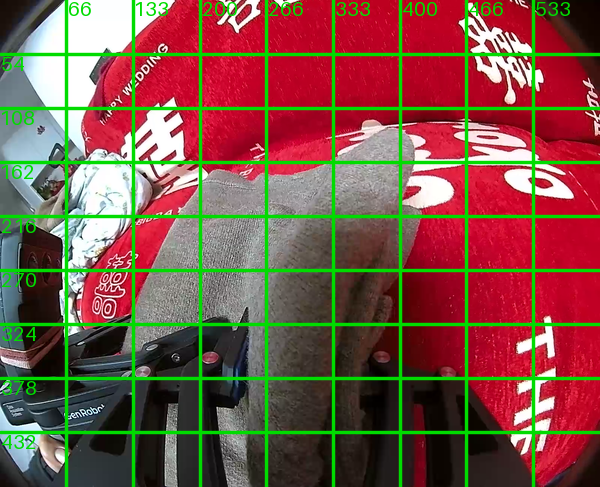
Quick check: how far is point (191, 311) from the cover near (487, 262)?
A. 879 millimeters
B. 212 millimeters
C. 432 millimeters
B. 212 millimeters
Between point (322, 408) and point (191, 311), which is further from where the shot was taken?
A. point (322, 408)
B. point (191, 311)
B. point (191, 311)
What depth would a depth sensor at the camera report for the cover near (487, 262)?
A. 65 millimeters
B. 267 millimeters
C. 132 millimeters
C. 132 millimeters
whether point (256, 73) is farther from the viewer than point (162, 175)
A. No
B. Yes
A. No
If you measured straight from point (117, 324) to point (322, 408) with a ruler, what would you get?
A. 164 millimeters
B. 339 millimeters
A. 164 millimeters
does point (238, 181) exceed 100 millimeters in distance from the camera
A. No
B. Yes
B. Yes
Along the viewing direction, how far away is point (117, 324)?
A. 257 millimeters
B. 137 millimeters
B. 137 millimeters
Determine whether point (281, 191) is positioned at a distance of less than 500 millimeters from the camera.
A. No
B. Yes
B. Yes
